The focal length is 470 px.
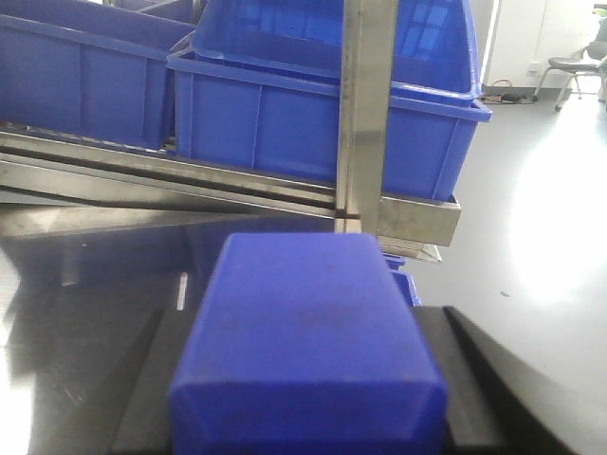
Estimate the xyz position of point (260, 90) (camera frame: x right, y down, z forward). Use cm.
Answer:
(-6.1, -17.6, 68.0)

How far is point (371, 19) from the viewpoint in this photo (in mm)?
561

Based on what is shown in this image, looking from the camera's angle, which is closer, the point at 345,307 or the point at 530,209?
the point at 345,307

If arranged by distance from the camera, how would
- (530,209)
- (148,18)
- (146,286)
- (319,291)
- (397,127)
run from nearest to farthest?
(319,291) < (146,286) < (397,127) < (148,18) < (530,209)

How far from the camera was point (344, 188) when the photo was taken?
2.170 feet

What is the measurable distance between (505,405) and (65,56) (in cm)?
80.2

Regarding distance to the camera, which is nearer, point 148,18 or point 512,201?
point 148,18

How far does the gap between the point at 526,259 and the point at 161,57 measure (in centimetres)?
167.8

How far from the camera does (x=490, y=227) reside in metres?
2.139

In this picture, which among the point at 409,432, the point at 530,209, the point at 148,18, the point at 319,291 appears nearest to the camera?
the point at 409,432

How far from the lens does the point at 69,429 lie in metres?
0.074

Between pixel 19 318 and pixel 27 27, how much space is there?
467 millimetres

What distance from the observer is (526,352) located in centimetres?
141.9

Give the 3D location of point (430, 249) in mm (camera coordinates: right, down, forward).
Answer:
(208, 62, 762)

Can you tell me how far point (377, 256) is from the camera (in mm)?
105

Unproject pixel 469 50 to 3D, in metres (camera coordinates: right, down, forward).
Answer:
(0.262, -0.253, 0.738)

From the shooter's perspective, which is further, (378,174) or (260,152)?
(260,152)

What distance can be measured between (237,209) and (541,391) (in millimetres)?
646

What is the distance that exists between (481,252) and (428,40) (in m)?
1.246

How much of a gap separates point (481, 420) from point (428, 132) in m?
0.650

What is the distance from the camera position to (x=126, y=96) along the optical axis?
0.754 meters

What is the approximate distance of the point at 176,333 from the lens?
9.9cm

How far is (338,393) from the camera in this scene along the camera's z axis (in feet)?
0.229
